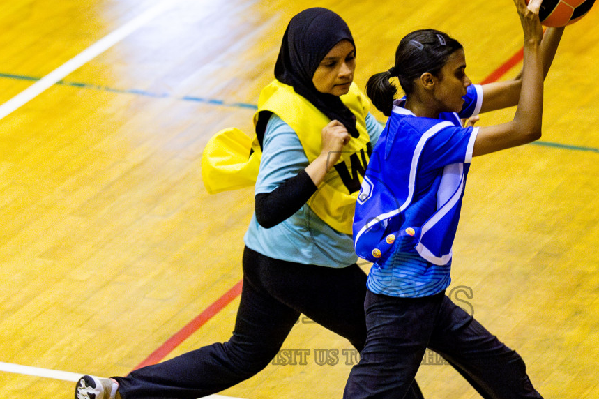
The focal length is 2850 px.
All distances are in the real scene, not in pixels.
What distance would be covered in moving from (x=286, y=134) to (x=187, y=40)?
10.1 meters

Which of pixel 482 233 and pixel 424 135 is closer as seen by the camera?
pixel 424 135

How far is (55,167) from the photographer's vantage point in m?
16.9

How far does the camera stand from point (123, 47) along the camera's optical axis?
19.9 metres

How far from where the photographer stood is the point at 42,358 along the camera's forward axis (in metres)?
13.4

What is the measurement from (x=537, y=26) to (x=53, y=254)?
19.8 ft

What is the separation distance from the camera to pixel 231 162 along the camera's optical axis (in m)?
10.8

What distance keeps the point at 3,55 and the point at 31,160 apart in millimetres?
2795

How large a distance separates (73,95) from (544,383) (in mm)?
6649

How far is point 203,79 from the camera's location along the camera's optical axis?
19.0 m

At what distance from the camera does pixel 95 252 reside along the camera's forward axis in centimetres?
1518

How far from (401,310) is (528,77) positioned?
3.37ft

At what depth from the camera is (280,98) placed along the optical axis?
10.3 m

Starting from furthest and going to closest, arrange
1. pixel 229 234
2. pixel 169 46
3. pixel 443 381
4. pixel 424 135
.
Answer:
pixel 169 46 > pixel 229 234 > pixel 443 381 > pixel 424 135

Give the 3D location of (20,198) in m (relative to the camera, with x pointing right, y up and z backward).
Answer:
(-1.59, 0.01, -16.28)

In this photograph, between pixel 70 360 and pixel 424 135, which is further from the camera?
pixel 70 360

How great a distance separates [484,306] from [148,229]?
7.98 feet

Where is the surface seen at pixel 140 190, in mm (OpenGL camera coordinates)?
(-913, 54, -16390)

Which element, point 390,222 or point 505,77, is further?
point 505,77

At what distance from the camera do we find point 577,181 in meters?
16.1

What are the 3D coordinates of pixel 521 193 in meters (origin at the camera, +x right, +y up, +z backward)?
(1.25, 0.03, -15.98)

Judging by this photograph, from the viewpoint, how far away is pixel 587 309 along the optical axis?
1380 cm

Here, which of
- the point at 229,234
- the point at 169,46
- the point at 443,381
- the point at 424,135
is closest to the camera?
the point at 424,135
